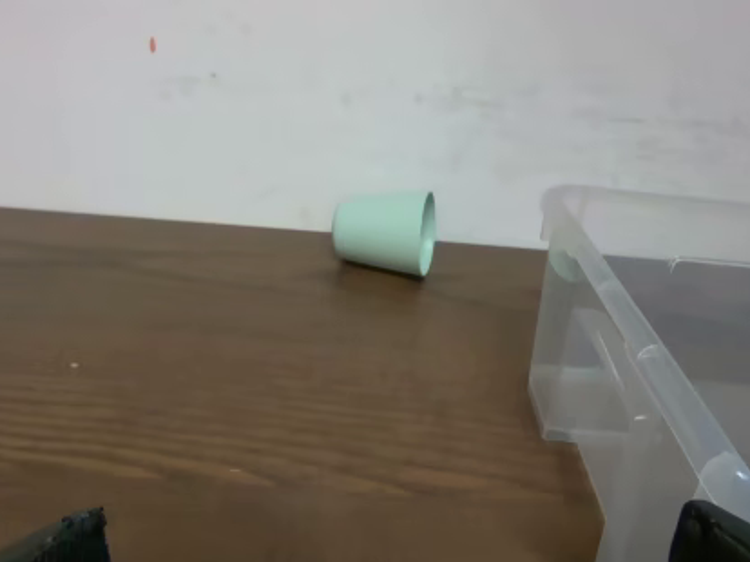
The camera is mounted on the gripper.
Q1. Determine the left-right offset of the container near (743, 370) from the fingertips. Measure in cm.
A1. 25.9 cm right, more or less.

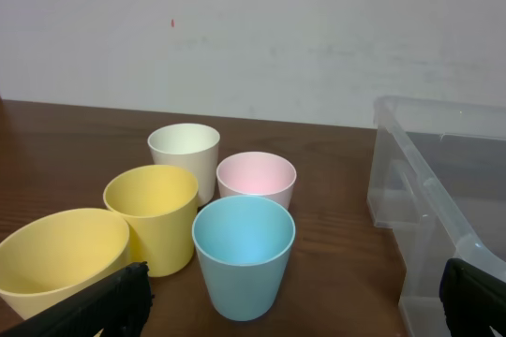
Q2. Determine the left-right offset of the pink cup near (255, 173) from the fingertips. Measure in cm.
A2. 4.2 cm left, more or less.

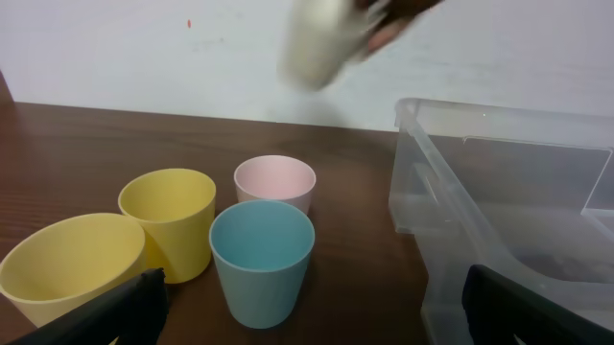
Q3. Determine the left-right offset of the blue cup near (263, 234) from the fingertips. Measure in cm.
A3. 4.1 cm left, more or less.

